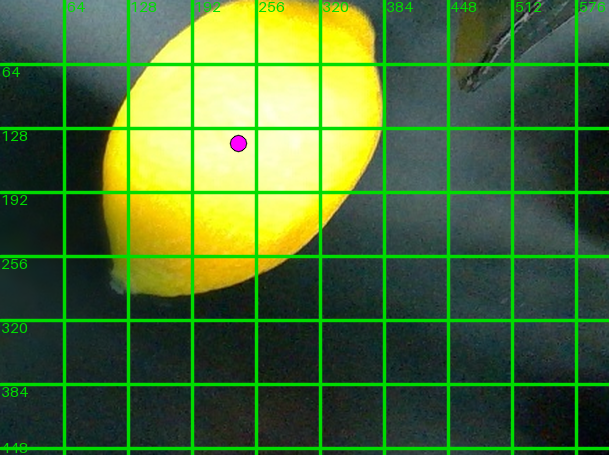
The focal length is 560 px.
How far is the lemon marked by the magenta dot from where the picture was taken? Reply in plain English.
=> Around 12.1 centimetres.
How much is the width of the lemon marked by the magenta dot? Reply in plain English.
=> Just about 6.9 centimetres.
